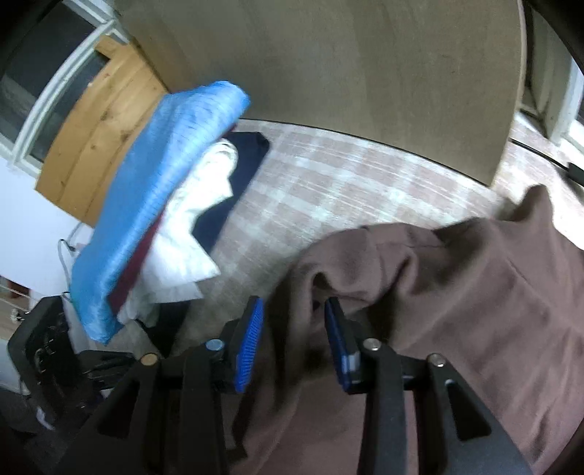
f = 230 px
Looking through the camera, the brown garment at 456,300 is about 4 inches away.
Between the point at 294,425 and the point at 346,136, the one closer to the camera is the point at 294,425.
Comparing the point at 177,274 with the point at 123,156, the nearer to the camera is the point at 177,274.
From where the picture was taken, the checked bedcover at 347,175 is about 8 inches away.
In camera coordinates, the point at 138,334 has a depth of 10 inches.
The distance between the lens and the point at 246,358 is 3 inches.
In the real scene, the brown garment at 456,300 and the checked bedcover at 347,175 are separated by 6 inches, point to point.
The point at 364,205 has a depth from the camera of 7 inches.
